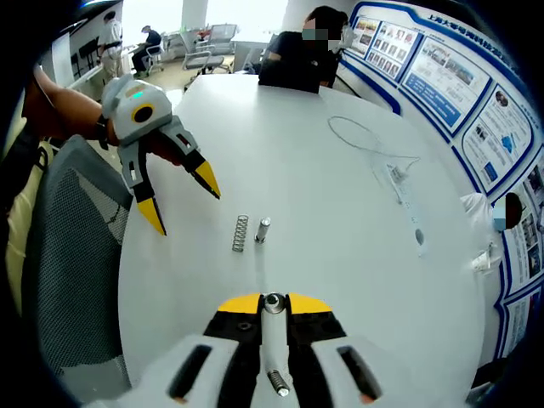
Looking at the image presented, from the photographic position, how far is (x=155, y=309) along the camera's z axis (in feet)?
0.565

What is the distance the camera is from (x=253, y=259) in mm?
238

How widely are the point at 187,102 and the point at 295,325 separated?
555 mm

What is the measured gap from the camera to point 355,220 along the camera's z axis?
303 millimetres

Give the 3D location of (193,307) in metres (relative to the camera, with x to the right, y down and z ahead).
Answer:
(-0.105, 0.125, 0.189)

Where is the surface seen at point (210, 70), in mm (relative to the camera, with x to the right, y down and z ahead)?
(-944, -2038, 1894)

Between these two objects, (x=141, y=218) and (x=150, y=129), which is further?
(x=141, y=218)

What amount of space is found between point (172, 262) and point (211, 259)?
0.056 meters

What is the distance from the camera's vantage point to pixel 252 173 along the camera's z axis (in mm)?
310

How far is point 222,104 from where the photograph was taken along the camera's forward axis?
1.352 feet

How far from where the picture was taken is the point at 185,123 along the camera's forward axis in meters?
0.351

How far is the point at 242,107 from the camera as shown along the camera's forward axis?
0.418 metres

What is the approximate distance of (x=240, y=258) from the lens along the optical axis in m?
0.235

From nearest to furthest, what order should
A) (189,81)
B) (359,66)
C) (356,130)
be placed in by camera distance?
(356,130) < (189,81) < (359,66)

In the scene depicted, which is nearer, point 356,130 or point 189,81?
point 356,130

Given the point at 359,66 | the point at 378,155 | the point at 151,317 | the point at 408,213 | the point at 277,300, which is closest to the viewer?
the point at 277,300

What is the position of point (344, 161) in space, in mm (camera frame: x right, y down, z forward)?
(160, -113, 381)

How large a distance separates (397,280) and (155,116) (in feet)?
1.477

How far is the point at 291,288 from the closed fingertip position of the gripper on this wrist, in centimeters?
11.2

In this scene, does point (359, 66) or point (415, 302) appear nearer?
point (415, 302)

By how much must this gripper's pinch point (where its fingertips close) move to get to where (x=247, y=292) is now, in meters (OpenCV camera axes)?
(-0.040, 0.046, 0.089)

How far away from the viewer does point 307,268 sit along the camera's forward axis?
0.805 feet

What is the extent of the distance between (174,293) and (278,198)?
0.215m

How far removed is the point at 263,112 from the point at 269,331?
1.540ft

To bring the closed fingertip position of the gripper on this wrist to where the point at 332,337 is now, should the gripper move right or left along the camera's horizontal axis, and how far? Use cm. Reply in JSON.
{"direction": "right", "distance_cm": 1.9}

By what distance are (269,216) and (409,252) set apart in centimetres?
30.5

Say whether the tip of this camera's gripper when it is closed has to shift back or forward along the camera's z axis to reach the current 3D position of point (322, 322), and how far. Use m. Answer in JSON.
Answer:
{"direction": "back", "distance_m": 0.058}
